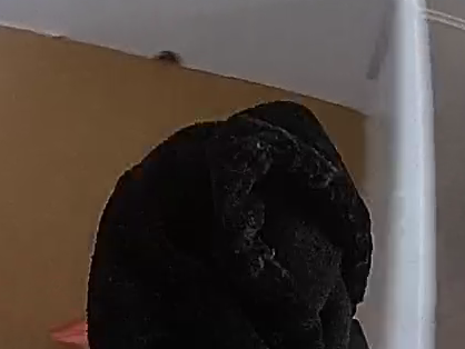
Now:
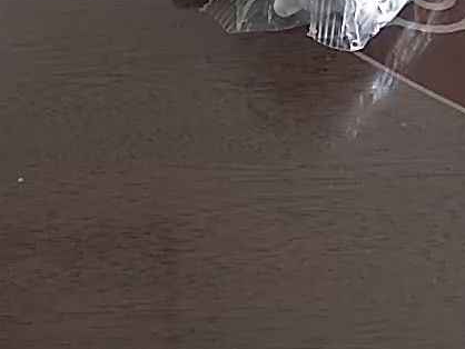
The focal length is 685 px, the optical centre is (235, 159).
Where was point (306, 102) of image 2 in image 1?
out of view
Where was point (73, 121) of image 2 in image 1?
out of view
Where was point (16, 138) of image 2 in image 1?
out of view
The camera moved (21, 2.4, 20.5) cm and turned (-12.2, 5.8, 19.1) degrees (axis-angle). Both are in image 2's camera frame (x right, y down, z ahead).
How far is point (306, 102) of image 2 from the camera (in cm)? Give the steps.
Same point in image 1: out of view, so can't triangulate
Depth by eye ≈ 15.9 cm
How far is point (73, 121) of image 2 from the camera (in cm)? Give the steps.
Same point in image 1: out of view, so can't triangulate
Depth by eye ≈ 15.6 cm
